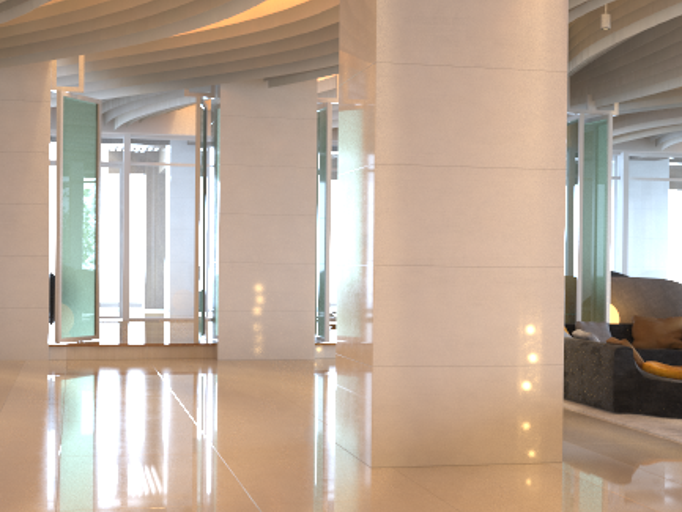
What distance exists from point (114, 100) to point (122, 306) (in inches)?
177

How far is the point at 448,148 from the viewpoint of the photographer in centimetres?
871

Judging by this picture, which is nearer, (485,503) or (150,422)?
(485,503)

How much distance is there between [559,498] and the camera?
294 inches

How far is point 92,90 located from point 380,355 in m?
12.0

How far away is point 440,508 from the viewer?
7192mm

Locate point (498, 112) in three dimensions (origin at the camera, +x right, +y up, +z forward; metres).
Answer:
(0.99, 0.90, 8.77)

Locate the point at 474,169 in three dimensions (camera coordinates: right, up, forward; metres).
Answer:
(0.84, 0.54, 8.74)

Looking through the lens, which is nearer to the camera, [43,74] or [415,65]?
[415,65]

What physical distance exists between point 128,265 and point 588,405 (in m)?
14.3

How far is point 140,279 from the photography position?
25.5 m

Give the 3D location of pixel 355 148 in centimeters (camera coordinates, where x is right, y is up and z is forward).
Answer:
(10, 70, 925)

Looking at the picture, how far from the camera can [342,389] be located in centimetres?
958

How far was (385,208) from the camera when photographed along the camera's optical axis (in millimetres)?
8639

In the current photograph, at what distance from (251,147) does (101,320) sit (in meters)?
7.95

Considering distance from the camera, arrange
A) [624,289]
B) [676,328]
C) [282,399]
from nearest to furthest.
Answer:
[282,399] < [676,328] < [624,289]

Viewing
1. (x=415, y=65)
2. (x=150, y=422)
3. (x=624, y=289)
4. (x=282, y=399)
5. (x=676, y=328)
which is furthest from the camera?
(x=624, y=289)

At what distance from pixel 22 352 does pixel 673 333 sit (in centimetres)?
806

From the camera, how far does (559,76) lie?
8849mm

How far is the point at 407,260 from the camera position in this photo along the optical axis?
8.66 metres

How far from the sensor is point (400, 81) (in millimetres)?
8659

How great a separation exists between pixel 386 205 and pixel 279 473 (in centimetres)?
175

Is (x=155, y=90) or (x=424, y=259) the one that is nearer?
(x=424, y=259)
